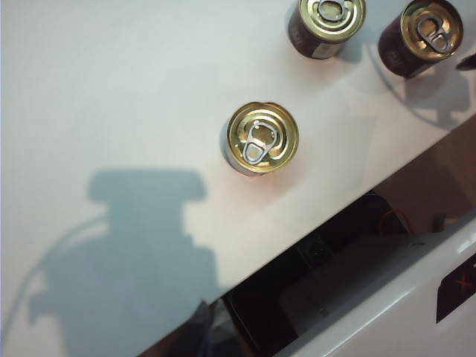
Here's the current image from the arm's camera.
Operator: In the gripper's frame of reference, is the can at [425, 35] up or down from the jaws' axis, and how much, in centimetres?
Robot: Up 5 centimetres
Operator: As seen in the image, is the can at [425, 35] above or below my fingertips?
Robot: Above
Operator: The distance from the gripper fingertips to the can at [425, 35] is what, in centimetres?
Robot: Around 28 centimetres
